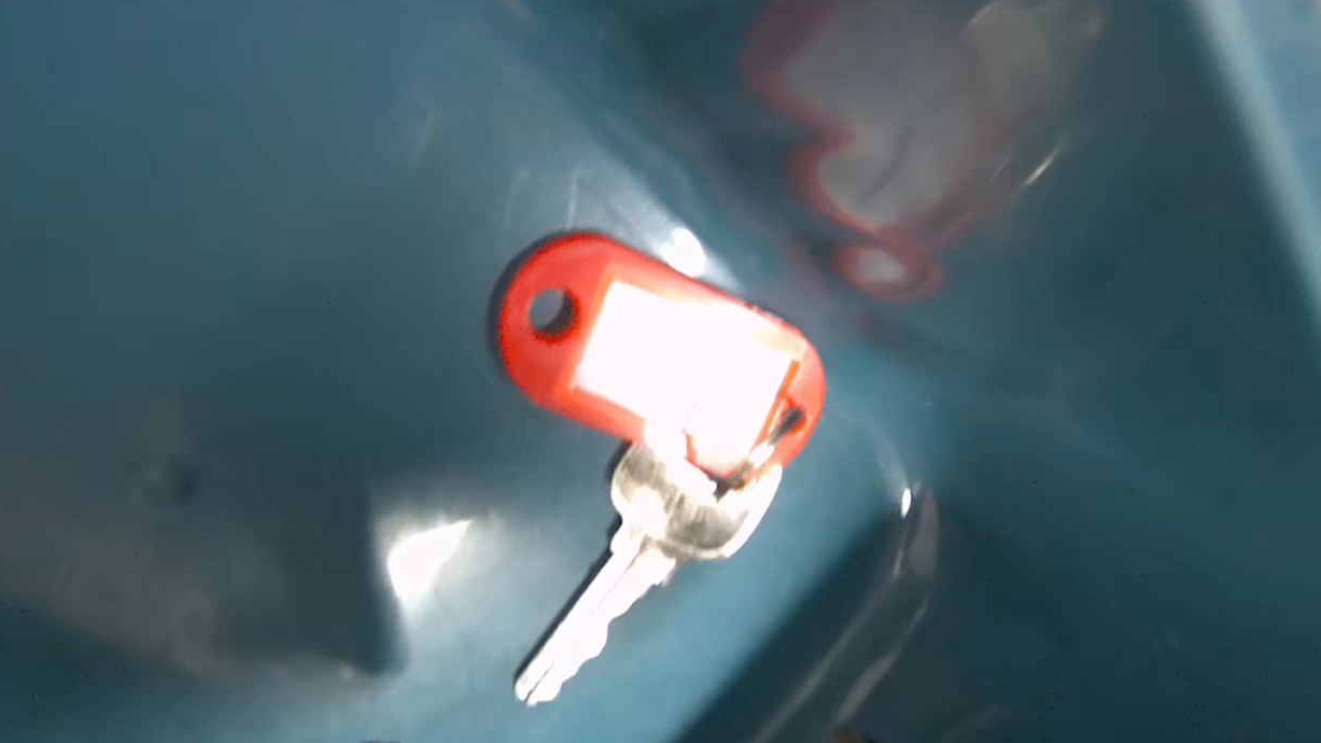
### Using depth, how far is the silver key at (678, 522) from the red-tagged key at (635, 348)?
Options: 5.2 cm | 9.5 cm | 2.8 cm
2.8 cm

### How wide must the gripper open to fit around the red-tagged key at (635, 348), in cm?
2.2 cm

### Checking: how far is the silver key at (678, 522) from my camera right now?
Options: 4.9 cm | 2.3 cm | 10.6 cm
10.6 cm

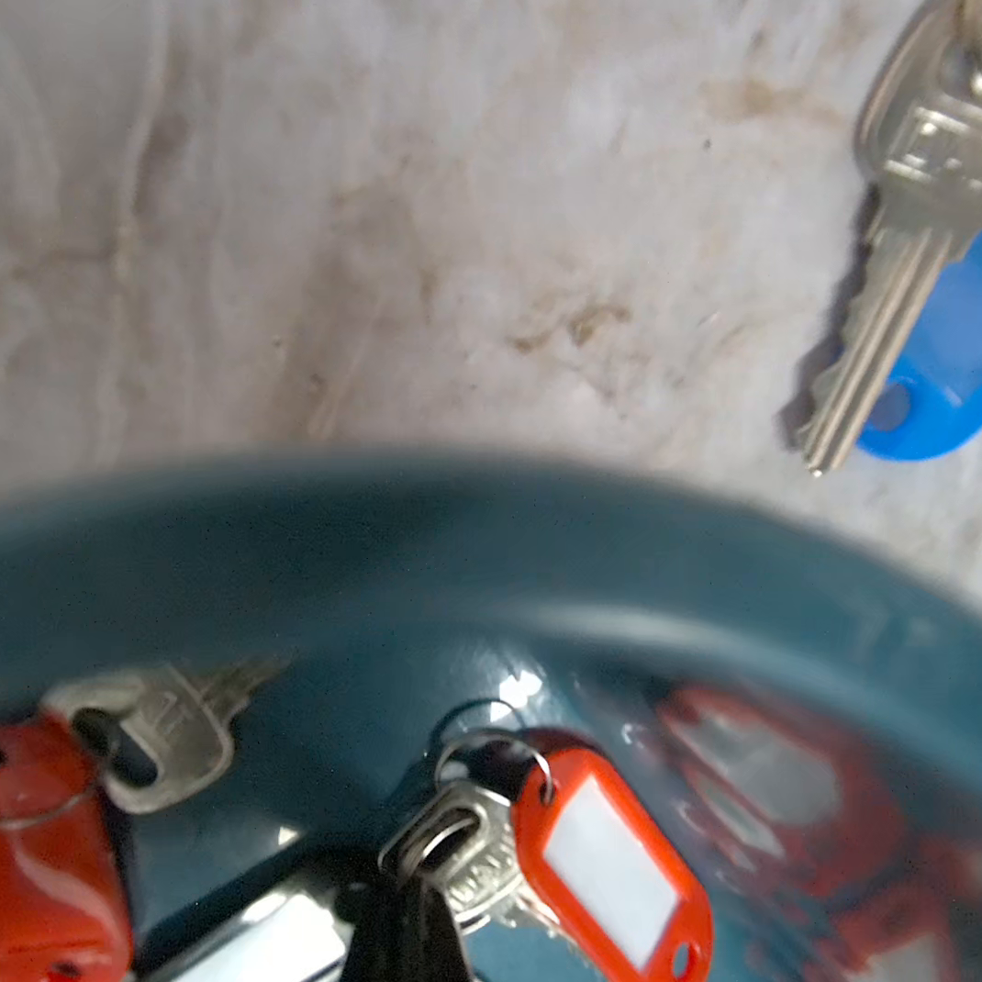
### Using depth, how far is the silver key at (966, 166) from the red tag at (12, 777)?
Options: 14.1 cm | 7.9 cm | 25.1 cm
14.1 cm

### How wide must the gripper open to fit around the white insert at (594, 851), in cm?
1.3 cm

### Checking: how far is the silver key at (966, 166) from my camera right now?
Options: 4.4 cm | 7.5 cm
7.5 cm

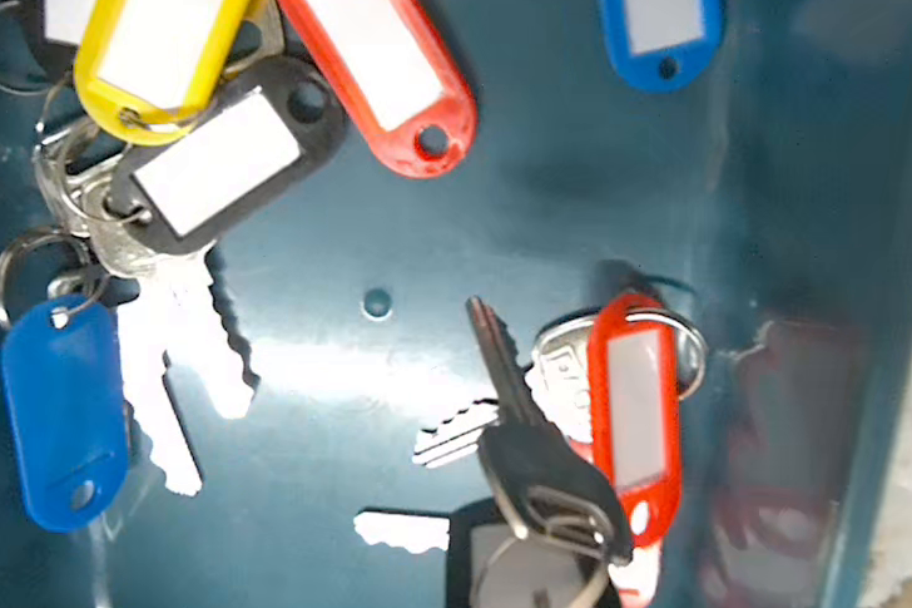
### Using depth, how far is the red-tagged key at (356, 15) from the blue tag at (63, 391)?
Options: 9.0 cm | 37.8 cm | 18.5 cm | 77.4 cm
9.0 cm

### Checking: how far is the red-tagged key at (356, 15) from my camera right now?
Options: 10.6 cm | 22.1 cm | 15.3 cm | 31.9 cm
15.3 cm

